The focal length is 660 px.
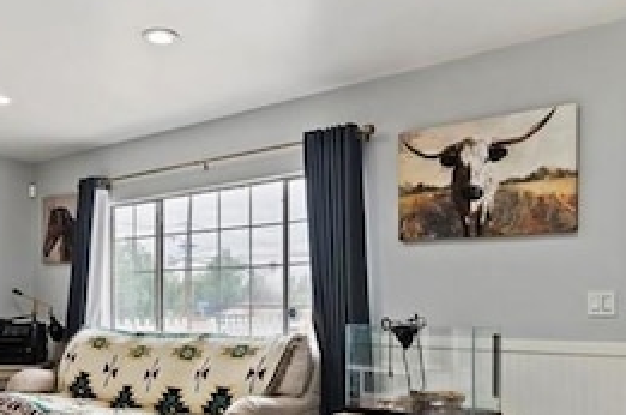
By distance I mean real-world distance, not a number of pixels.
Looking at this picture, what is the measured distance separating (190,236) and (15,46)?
179cm

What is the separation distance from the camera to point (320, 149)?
12.5ft

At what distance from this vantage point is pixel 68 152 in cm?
533

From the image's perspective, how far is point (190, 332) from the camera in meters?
4.43

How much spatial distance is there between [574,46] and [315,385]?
2.05 meters

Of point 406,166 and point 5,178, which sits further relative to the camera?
point 5,178

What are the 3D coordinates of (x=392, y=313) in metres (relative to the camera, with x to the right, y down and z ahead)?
(0.41, 0.58, 3.57)

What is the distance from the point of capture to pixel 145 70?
11.8 ft

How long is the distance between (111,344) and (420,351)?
86.1 inches

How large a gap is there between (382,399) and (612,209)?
1.28 metres

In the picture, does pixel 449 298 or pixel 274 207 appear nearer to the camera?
pixel 449 298

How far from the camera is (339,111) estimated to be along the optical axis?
12.9 ft

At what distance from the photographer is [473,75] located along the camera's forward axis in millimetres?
3517

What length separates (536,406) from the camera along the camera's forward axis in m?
3.10

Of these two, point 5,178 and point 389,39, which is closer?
point 389,39

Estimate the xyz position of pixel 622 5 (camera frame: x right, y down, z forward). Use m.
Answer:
(1.23, -0.78, 3.05)

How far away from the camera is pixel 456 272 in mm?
3406

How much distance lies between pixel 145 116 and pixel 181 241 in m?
0.89

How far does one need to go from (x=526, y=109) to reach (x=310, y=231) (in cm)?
123

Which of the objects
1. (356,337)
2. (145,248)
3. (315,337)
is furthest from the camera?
(145,248)

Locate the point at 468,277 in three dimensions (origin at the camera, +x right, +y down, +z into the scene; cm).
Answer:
(75, 36, 337)

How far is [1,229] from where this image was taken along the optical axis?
5.35 metres

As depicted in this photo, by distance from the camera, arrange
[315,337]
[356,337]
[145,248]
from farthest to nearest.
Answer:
[145,248] → [315,337] → [356,337]
